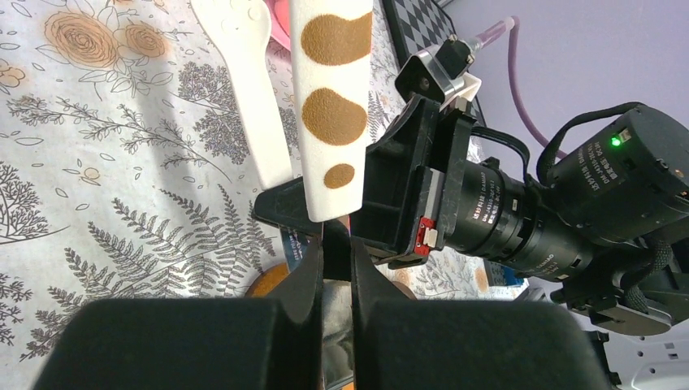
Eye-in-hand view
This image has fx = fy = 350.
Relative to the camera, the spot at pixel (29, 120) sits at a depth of 192 mm.
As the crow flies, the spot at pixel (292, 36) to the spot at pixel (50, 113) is 192 mm.
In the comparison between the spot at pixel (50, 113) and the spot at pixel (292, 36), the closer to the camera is the spot at pixel (292, 36).
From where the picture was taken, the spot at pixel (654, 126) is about 167 mm away.
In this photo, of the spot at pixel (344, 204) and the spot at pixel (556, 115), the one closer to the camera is the spot at pixel (344, 204).
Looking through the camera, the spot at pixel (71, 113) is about 207 mm away.
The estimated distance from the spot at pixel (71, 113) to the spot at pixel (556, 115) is 813 mm.
